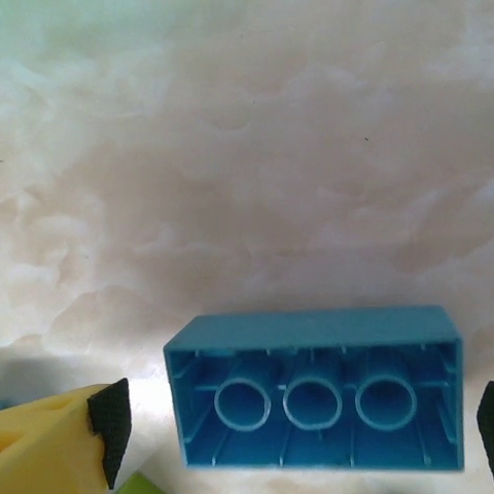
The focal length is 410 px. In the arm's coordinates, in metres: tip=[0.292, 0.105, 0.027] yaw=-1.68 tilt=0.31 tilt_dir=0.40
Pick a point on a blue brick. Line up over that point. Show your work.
Blue brick: at (316, 389)
Spot straight below the gripper: (303, 404)
Gap right in the picture ≈ 0.003 m
Gap up in the picture ≈ 0.002 m
Picture right, in the arm's axes = (cos(yaw), sin(yaw)) = (cos(-1.68), sin(-1.68)) = (-0.109, -0.994)
Picture up, in the arm's axes = (-sin(yaw), cos(yaw)) = (0.994, -0.109)
Move = gap right × picture right + gap up × picture up = 0.003 × (-0.109, -0.994) + 0.002 × (0.994, -0.109) = (0.002, -0.003) m
Target = tip + move = (0.292, 0.105) + (0.002, -0.003) = (0.294, 0.102) m
Distance to move = √(0.002² + (-0.003)²) = 0.004 m
Already lined up (within 0.02 m)? 0.004 < 0.02, so yes
